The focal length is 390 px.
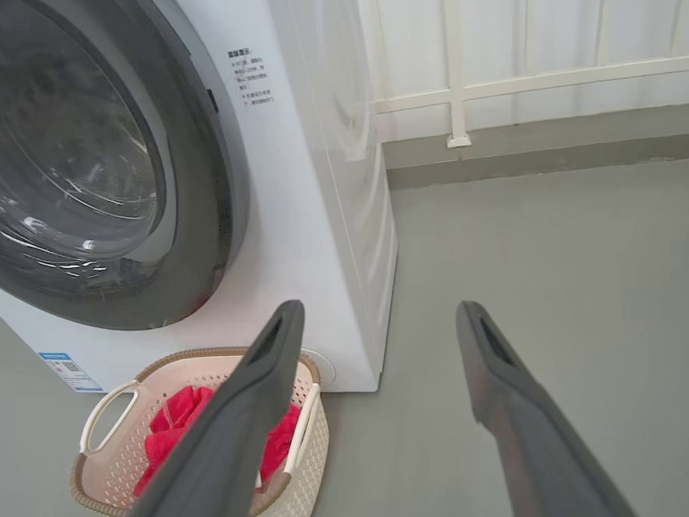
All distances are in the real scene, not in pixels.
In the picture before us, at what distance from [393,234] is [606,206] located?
1.785 ft

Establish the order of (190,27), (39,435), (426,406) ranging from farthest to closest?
(39,435) → (426,406) → (190,27)

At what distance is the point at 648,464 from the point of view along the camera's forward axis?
432mm

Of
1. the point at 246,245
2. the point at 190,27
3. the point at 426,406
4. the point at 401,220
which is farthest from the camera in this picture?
the point at 401,220

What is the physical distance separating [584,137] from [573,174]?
0.422 ft

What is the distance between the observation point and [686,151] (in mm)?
1025

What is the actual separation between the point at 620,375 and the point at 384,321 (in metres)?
0.38

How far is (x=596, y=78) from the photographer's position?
3.716 feet

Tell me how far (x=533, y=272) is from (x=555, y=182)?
0.44 m

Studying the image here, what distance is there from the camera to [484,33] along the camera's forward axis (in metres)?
1.16

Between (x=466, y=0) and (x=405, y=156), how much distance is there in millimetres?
463

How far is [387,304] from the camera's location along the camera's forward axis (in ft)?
2.45

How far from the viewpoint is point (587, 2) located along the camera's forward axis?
1.06m

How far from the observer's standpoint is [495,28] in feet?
3.77

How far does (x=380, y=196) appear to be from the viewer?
773 mm

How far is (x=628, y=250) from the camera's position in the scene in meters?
0.77

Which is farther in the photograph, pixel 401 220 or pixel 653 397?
pixel 401 220

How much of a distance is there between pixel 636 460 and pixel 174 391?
650 millimetres

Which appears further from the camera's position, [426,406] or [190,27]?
[426,406]

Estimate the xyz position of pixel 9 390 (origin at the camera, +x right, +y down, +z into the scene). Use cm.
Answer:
(-72.2, 28.5, 84.3)

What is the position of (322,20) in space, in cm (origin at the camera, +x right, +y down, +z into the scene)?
(-2.5, -27.3, 46.1)

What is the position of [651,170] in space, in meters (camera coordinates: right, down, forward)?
(0.848, -0.244, 1.021)

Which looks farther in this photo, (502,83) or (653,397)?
(502,83)
